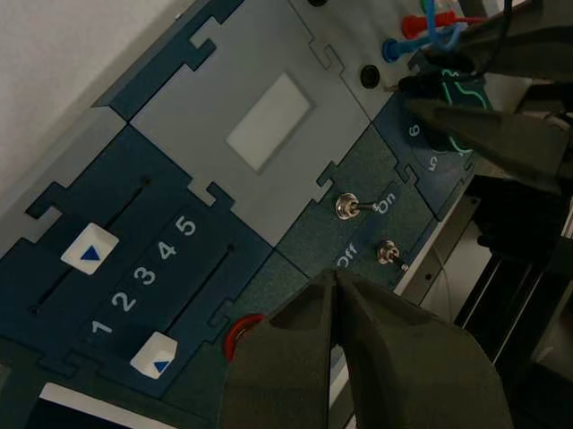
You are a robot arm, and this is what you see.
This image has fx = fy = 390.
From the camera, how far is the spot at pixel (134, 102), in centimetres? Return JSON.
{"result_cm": 16.7}

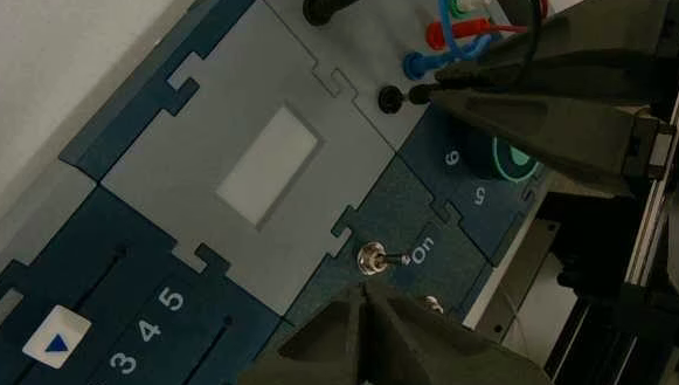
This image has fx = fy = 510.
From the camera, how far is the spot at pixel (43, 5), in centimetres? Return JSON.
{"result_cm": 19.3}

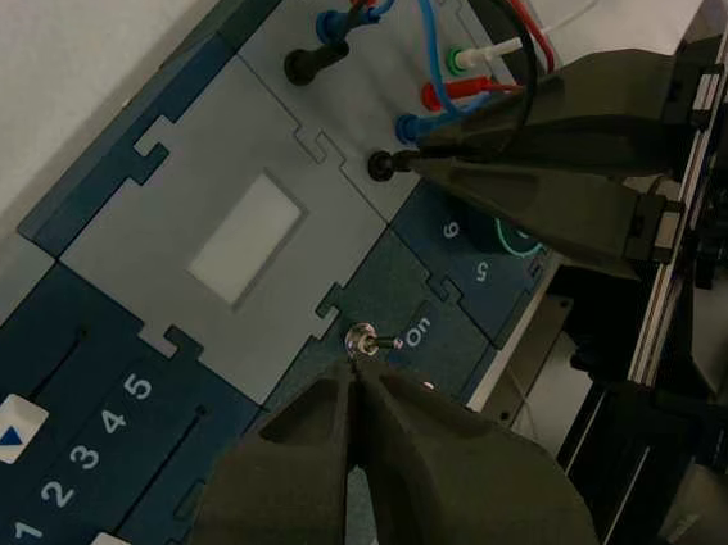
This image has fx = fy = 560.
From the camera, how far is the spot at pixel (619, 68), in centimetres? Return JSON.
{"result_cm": 16.1}

